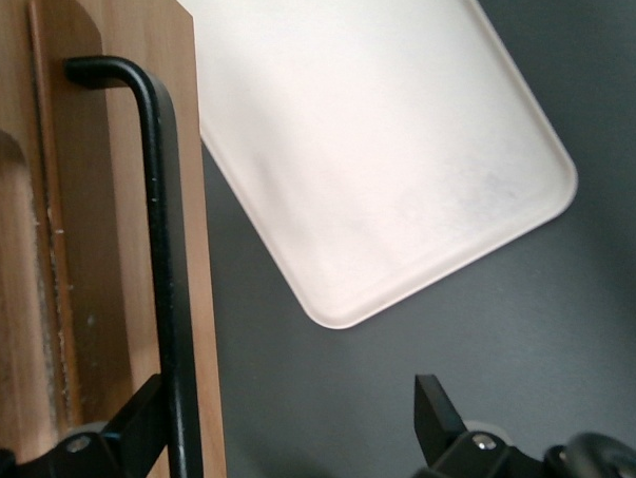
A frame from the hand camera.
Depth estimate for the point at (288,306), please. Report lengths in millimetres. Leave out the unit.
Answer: 411
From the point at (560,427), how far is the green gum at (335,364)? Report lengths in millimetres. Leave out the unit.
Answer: Not in this picture.
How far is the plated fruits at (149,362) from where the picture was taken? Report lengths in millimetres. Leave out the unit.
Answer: Not found.
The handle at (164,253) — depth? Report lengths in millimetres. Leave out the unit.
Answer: 128
